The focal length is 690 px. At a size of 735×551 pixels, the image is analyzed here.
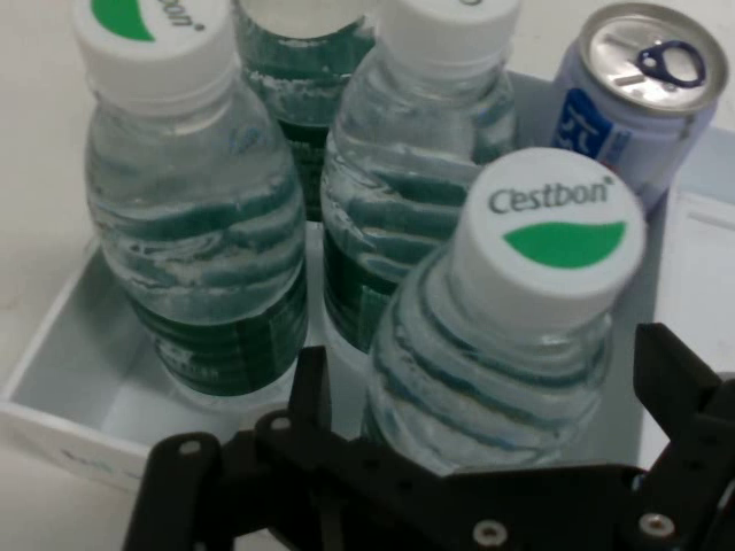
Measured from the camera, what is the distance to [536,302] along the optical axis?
0.390ft

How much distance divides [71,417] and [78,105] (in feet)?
0.609

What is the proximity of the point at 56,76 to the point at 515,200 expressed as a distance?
1.086 feet

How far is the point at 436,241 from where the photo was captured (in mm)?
201

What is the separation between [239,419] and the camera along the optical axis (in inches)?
11.23

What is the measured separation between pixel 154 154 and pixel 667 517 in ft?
0.408

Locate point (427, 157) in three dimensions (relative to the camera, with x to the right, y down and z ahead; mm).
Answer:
(15, -30, 180)

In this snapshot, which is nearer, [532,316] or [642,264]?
[532,316]

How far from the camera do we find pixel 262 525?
13.4cm

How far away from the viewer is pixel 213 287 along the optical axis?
193mm

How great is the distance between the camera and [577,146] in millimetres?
235

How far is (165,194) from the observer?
16.6cm

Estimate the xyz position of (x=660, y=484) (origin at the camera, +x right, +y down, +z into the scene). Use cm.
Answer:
(4.3, 3.1, 10.3)

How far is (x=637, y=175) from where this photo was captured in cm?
23.5

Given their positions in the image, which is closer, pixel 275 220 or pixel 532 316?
pixel 532 316

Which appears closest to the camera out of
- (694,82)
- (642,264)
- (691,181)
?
(694,82)

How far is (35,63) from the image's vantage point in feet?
1.240

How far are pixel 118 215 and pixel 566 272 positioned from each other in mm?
111

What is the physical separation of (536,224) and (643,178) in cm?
13.8

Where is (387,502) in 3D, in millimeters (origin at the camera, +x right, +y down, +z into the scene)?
(3, 34, 103)

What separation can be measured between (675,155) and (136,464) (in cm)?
20.0

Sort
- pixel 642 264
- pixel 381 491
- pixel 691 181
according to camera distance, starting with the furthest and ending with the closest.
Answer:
pixel 691 181
pixel 642 264
pixel 381 491

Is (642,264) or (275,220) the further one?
(642,264)
